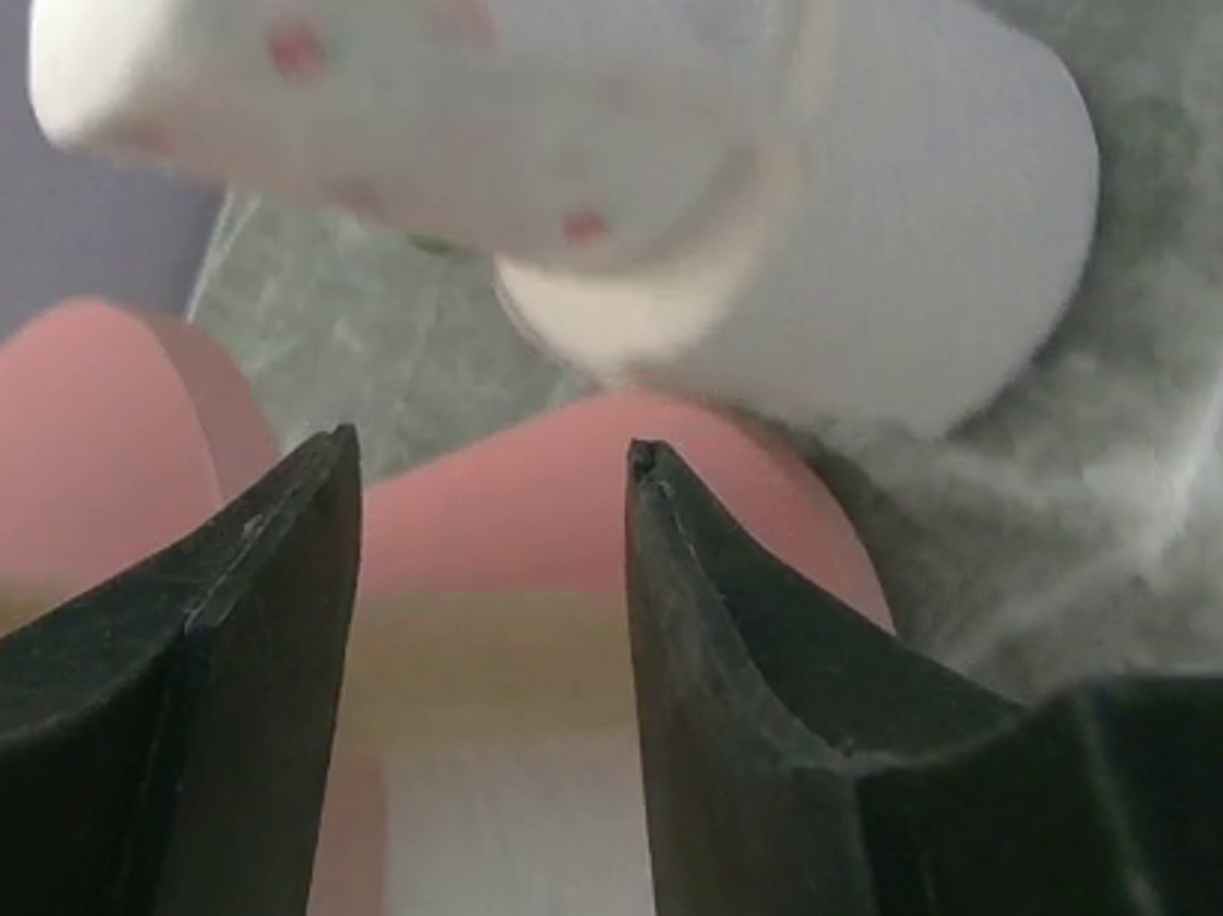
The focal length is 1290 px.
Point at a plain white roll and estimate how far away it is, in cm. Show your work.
Position in the image: (858, 304)
Edges: (688, 395), (1016, 29)
Span in the image = √((1016 - 688)² + (395 - 29)²) = 491 px
Real span ≈ 10.9 cm
Distance from the camera = focal length × real span / span in the image = 1290 × 10.9 / 491 = 28.6 cm
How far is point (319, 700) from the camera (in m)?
0.123
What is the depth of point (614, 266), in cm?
25.7
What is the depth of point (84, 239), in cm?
68.2
